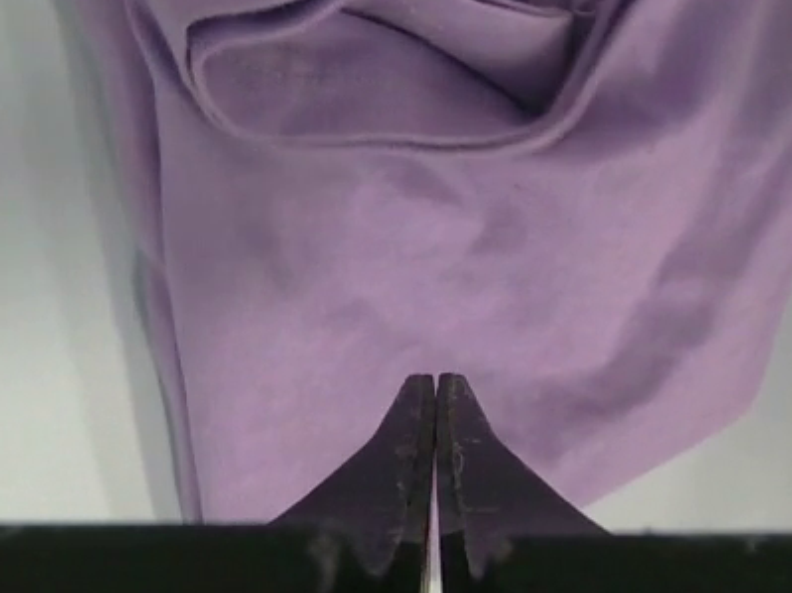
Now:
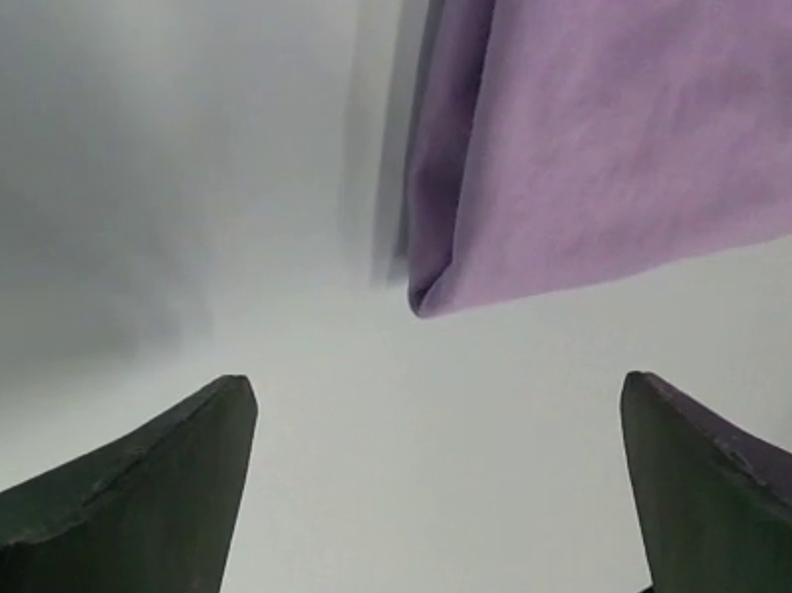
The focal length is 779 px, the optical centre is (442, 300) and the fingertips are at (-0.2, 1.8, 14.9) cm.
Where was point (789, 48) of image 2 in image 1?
[545, 391]
